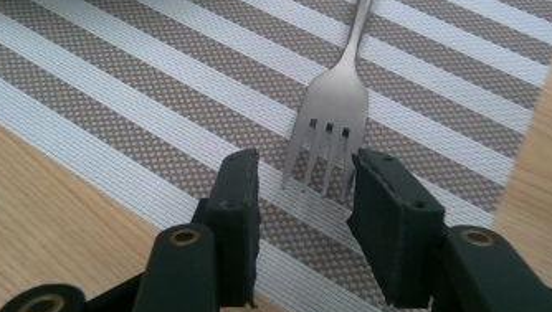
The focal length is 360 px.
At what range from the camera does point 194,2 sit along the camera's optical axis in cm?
15.0

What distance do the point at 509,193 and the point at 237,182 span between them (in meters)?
0.098

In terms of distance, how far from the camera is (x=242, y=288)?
0.240ft

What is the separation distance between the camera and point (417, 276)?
0.074 m

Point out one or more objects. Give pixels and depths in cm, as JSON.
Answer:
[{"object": "striped placemat", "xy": [172, 68], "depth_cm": 13.8}, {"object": "fork", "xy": [336, 106], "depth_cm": 12.5}]

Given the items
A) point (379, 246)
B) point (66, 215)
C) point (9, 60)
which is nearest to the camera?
point (379, 246)

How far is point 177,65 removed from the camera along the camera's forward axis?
0.139 m

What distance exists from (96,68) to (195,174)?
6.0 cm

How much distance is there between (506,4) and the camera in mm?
151

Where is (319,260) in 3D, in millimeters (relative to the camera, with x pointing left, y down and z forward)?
(-14, 33, 113)

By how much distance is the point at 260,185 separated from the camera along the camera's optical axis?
0.121 metres

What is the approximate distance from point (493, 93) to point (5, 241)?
0.178 meters

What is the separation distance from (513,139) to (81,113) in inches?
6.17

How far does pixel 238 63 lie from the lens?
139 millimetres

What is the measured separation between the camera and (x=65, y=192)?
0.120 metres

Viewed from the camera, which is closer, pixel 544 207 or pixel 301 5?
pixel 544 207

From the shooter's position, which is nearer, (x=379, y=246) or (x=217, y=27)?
(x=379, y=246)

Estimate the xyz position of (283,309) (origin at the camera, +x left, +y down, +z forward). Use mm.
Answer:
(-2, 46, 108)
